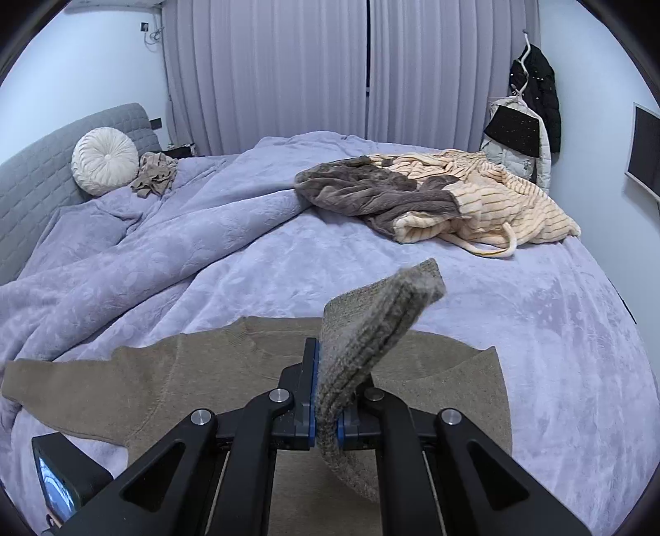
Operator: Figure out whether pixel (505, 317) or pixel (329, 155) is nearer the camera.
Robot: pixel (505, 317)
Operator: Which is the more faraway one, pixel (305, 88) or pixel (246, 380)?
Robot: pixel (305, 88)
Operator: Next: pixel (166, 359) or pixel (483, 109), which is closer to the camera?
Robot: pixel (166, 359)
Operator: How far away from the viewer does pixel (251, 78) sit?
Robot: roughly 120.7 cm
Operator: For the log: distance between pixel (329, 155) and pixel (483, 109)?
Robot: roughly 128.5 cm
